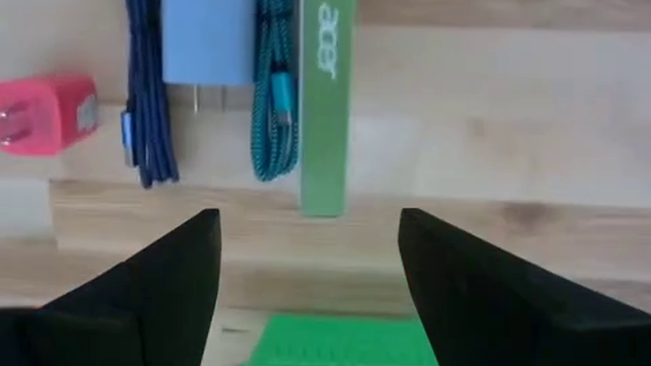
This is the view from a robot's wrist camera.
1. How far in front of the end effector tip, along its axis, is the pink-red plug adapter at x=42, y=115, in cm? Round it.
9 centimeters
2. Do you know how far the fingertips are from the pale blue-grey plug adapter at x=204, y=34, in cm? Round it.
12 centimeters
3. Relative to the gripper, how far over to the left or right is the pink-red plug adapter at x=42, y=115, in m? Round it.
Left 0.11 meters
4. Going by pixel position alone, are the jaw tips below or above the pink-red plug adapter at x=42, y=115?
Below
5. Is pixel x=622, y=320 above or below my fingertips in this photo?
Below
